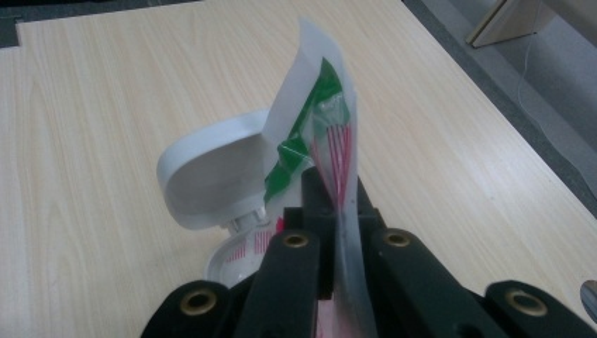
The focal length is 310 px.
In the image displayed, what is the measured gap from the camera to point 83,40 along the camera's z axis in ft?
1.176

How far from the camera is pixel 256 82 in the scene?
1.221ft

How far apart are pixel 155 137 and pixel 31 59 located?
170 mm

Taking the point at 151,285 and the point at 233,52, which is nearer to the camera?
the point at 151,285

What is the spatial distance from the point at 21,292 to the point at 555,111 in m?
1.762

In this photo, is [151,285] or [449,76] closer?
[151,285]

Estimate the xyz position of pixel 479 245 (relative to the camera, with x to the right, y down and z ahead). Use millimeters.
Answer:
(192, 82, 322)

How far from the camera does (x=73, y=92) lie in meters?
0.323

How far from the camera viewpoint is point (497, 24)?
133.2 centimetres

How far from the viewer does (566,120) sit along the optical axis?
131.5 cm

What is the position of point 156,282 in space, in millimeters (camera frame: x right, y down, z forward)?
(-117, 94, 253)

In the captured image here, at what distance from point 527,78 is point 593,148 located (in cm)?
39.9

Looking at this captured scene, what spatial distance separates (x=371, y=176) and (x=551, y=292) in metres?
0.216

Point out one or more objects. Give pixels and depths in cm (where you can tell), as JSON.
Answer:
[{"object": "plastic bag", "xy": [320, 133]}, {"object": "white container", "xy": [233, 259], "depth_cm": 17.7}]

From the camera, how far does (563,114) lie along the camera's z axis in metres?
1.328

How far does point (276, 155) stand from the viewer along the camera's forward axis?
0.382 ft

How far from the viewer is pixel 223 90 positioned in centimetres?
35.8

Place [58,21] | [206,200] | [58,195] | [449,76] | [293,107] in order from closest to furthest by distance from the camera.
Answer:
[293,107] → [206,200] → [58,195] → [58,21] → [449,76]
